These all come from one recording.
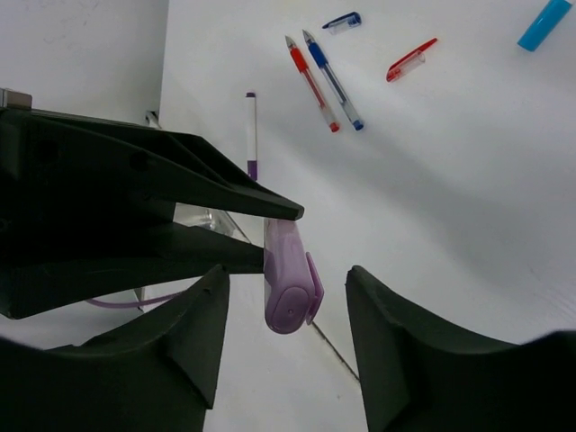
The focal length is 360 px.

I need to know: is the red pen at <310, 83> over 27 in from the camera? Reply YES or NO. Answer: NO
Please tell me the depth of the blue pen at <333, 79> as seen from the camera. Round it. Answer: 15 in
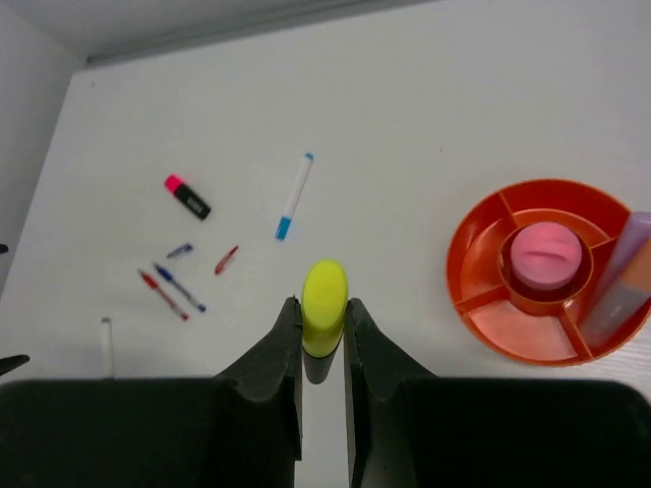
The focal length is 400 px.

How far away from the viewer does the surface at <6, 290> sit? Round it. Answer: 31 in
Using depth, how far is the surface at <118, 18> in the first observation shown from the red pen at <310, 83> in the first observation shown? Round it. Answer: 21 in
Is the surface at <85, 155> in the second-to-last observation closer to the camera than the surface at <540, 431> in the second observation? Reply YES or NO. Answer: NO
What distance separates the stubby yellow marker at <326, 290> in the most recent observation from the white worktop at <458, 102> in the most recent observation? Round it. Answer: 17 in
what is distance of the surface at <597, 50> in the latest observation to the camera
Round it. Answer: 17 in
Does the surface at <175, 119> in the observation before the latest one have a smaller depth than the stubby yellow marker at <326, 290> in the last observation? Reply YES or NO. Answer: NO
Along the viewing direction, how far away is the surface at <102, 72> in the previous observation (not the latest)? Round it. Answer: 29 in
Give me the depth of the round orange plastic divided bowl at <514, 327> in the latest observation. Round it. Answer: 14 in
